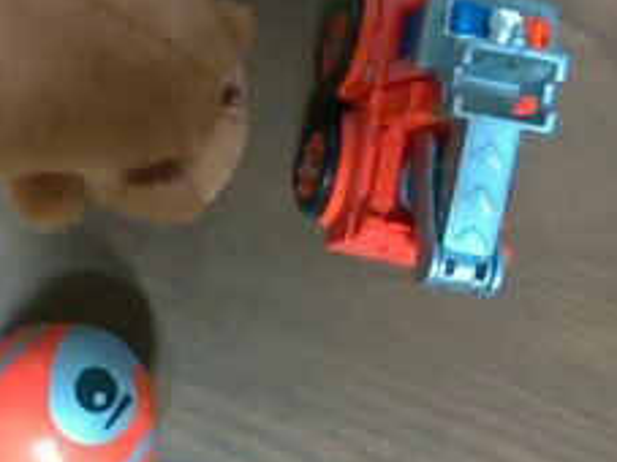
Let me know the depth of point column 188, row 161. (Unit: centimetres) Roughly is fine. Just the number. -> 24
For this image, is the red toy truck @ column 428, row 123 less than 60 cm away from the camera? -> yes
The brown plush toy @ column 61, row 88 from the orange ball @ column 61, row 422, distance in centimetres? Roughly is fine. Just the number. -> 9
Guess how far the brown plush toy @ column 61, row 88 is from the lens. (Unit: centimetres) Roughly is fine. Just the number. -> 21
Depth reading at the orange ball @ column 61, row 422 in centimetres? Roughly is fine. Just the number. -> 23
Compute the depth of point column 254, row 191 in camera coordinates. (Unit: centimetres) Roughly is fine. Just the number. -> 30
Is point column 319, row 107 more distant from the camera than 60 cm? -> no
